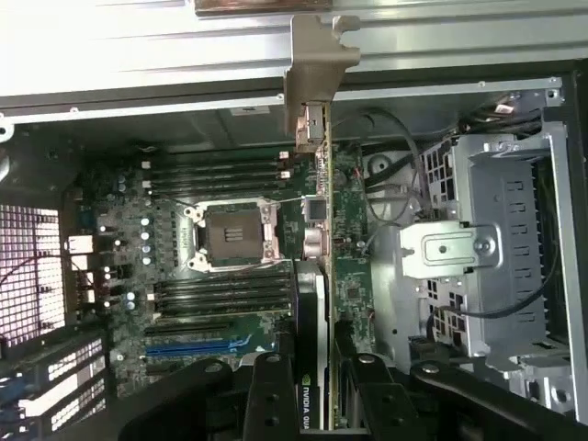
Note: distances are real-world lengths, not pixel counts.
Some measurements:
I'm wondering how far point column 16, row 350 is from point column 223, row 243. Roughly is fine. 19 cm
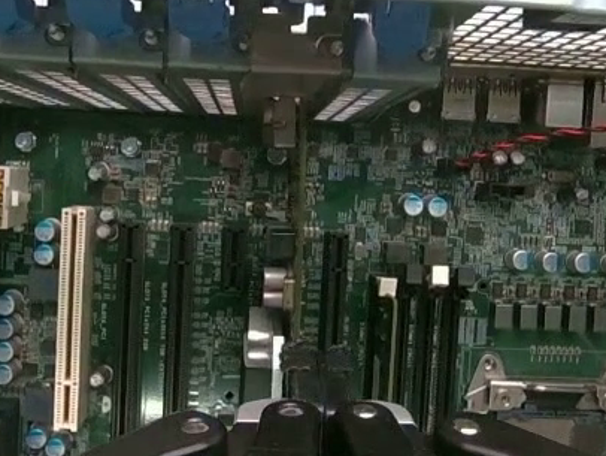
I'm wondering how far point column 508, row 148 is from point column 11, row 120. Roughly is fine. 20 cm
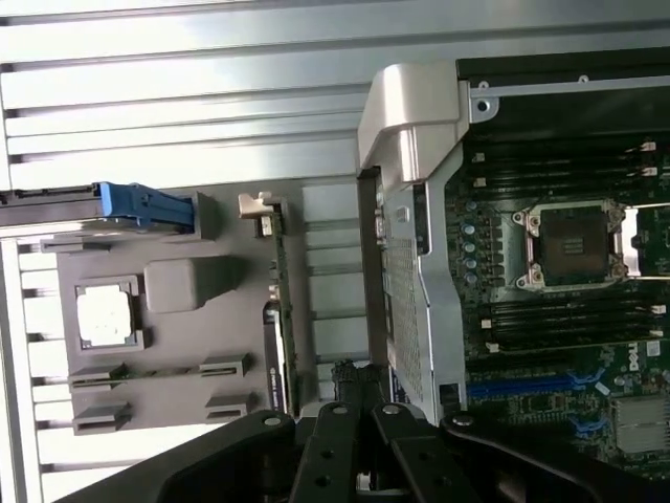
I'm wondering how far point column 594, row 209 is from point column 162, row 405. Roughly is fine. 41 cm
